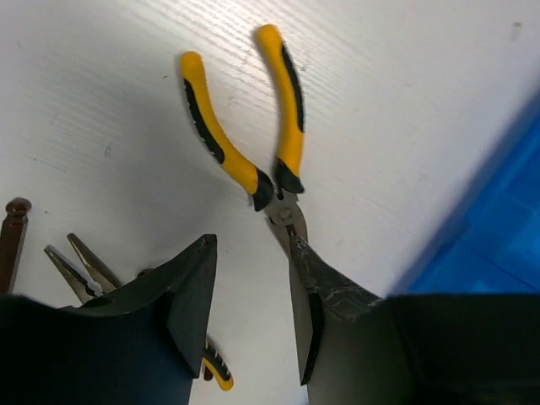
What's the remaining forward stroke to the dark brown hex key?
3 cm
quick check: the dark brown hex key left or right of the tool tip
left
